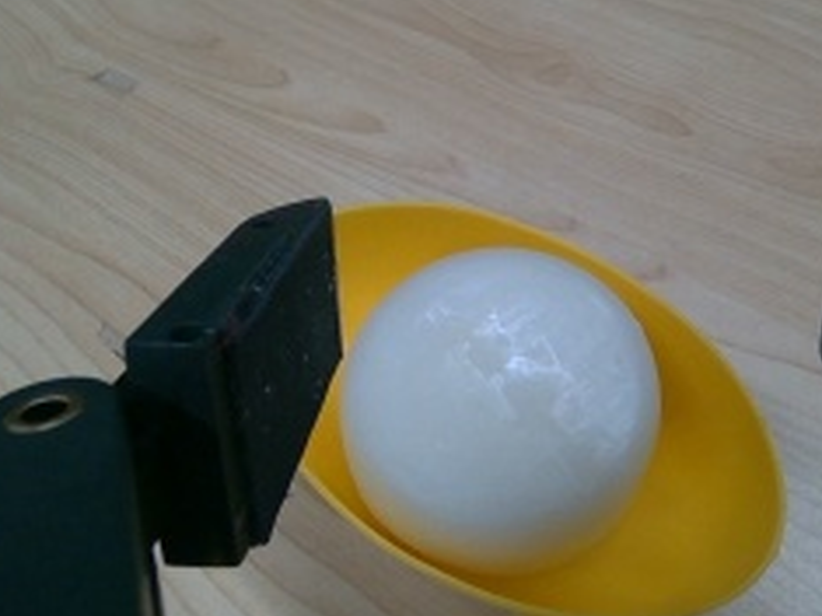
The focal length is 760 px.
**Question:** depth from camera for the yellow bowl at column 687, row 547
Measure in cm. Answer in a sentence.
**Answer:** The z-distance from the camera to the yellow bowl at column 687, row 547 is 14.8 cm.

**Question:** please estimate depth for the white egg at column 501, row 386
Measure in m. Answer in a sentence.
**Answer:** The white egg at column 501, row 386 has a depth from the camera of 0.144 m.

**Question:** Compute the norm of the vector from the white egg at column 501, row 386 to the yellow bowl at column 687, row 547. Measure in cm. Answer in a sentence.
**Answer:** The distance from the white egg at column 501, row 386 to the yellow bowl at column 687, row 547 is 4.9 cm.

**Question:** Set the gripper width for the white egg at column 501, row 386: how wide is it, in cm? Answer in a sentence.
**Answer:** The width of the white egg at column 501, row 386 is 6.2 cm.

